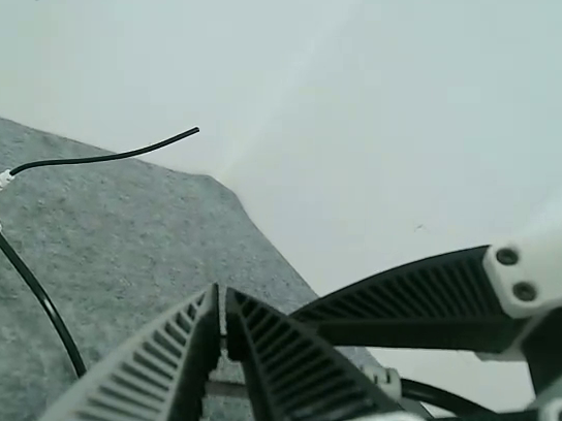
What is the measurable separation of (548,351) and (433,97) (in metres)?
0.46

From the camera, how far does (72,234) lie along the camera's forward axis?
0.27m

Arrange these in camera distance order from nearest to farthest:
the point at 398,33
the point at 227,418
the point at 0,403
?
the point at 0,403 < the point at 227,418 < the point at 398,33

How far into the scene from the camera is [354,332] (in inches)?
4.72

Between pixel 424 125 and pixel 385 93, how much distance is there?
0.06 m

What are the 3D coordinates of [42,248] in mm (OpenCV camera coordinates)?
(-126, 20, 244)

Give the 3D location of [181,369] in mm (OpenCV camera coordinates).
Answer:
(-19, 31, 91)

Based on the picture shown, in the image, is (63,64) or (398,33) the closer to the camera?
(63,64)

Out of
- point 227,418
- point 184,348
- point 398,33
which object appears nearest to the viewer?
point 184,348

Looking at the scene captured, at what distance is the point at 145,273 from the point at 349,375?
23.4 centimetres

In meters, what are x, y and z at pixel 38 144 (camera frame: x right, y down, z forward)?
(-0.150, -0.041, 0.286)

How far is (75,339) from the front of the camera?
0.754 feet

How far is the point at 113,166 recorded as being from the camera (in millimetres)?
333

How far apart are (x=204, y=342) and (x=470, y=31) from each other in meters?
0.51

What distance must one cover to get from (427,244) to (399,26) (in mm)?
248

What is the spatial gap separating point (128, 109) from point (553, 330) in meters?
0.36

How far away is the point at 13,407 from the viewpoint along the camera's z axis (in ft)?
0.62

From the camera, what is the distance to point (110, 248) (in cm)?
28.5

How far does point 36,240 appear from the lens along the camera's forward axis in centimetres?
24.4

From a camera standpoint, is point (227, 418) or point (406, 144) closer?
point (227, 418)

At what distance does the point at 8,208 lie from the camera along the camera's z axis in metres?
0.24

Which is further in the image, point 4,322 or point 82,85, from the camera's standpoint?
point 82,85

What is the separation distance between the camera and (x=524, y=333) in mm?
117
